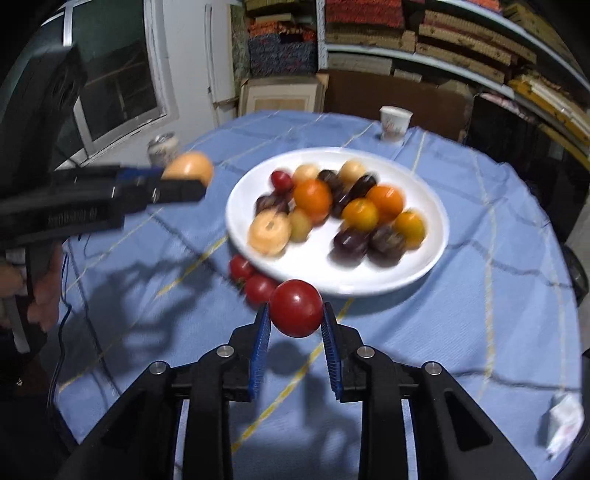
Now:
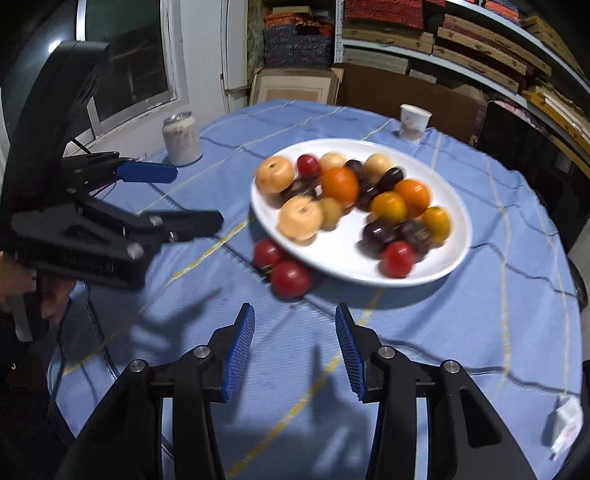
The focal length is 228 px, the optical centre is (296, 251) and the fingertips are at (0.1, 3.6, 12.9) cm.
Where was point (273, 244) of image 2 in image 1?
[245, 259]
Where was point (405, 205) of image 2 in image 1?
[377, 211]
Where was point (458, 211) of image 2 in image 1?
[435, 212]
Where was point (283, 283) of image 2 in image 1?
[255, 295]
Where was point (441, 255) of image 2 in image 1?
[415, 258]
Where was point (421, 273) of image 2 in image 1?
[393, 279]
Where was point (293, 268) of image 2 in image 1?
[263, 282]
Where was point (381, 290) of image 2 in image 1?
[350, 300]
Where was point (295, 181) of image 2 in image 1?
[268, 197]
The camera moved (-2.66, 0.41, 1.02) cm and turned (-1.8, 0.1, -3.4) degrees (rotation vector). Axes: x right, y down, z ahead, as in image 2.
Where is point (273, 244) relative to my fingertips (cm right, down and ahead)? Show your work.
In image 1: (245, 259)
Lens distortion: small
With the camera's turn undone = (245, 259) rotated by (1.8, -0.1, 3.4) degrees = (244, 249)
Parallax in x = 244 - 273 = -29 px
Pixels from centre = 244 - 296 = -52 px
Depth = (focal length × move right - pixels from centre × move ahead) / parallax = (228 × (-2.66) - (-52) × 1.02) / (-29) = (-606.48 - (-53.04)) / (-29) = -553.44 / (-29) = 19.1 cm
Right of the camera = (x - centre x) × depth / focal length = (273 - 296) × 19.1 / 228 = -1.9 cm
Down from the camera = (y - centre y) × depth / focal length = (244 - 251) × 19.1 / 228 = -0.6 cm
From the fingertips = (right, down, depth) - fingertips = (-1.9, -0.6, 19.1) - (0.1, 3.6, 12.9) = (-2.0, -4.2, 6.2) cm
Is that point where the fingertips would close? no
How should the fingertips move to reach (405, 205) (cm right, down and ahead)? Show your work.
In image 1: (377, 211)
Lens distortion: too large to triangulate
Depth ≈ 22.3 cm
Right of the camera ≈ 11.8 cm
Down from the camera ≈ -5.0 cm
From the fingertips = (right, down, depth) - fingertips = (11.8, -5.0, 22.3) - (0.1, 3.6, 12.9) = (11.7, -8.6, 9.4) cm
Is that point where the fingertips would close? no
